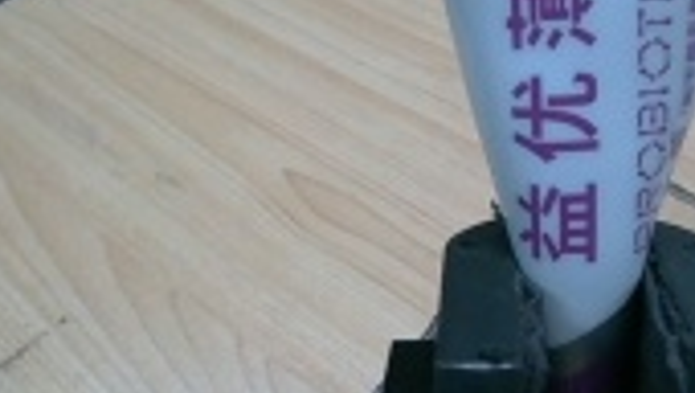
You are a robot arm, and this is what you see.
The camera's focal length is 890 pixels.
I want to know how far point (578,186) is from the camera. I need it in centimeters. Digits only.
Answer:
8.4
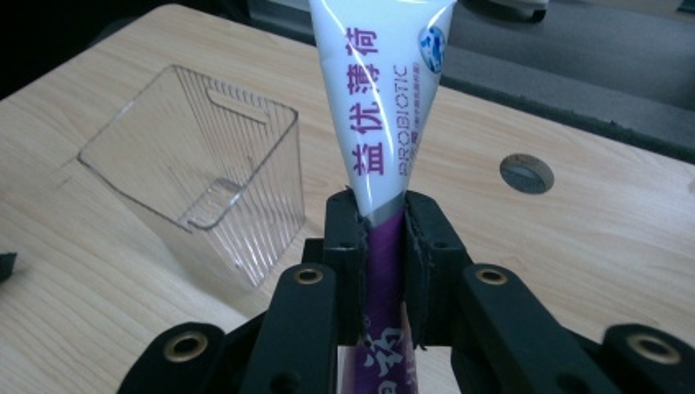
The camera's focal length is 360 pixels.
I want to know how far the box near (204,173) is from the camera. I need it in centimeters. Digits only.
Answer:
31.2
